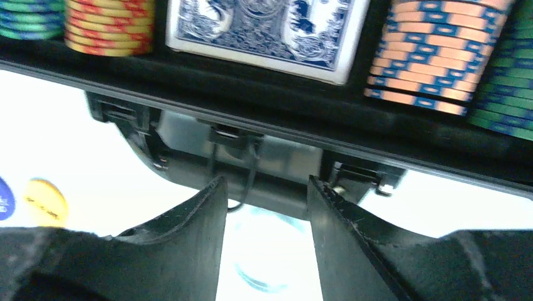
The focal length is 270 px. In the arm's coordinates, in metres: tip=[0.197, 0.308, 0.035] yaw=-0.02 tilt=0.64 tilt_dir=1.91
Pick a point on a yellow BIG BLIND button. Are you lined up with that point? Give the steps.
Yellow BIG BLIND button: at (43, 197)
Where the gripper would land, going straight down: (267, 182)
Error right in the picture: about -0.194 m
Error up in the picture: about -0.039 m
Picture right, in the arm's axes = (cos(yaw), sin(yaw)) = (cos(-0.02), sin(-0.02)) = (1.000, -0.020)
Picture up, in the arm's axes = (-sin(yaw), cos(yaw)) = (0.020, 1.000)
Move = error right * picture right + error up * picture up = -0.194 * (1.000, -0.020) + (-0.039) * (0.020, 1.000) = (-0.195, -0.035) m
Goal = tip + move = (0.197, 0.308) + (-0.195, -0.035) = (0.002, 0.273) m
Distance to move = sqrt((-0.195)^2 + (-0.035)^2) = 0.198 m
Lined up (within 0.02 m)? 0.198 >= 0.02, so no
